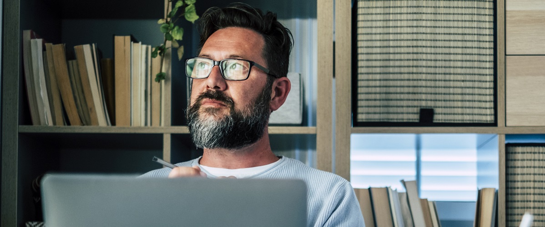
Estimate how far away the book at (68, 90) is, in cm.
160.7
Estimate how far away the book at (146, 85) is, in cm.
160.5
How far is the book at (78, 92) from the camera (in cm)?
161.5
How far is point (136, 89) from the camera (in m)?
1.603
